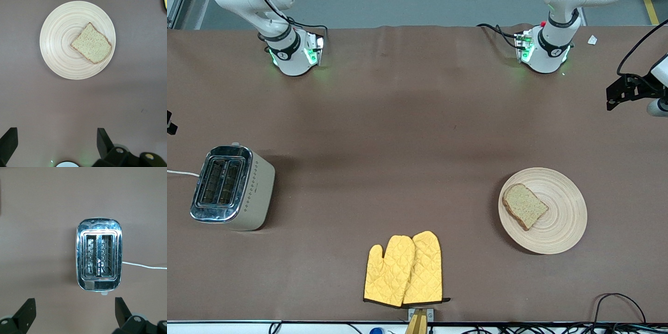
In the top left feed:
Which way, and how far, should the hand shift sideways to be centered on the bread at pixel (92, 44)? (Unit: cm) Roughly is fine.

11 cm right

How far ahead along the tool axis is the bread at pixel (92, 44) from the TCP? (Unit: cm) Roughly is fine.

39 cm

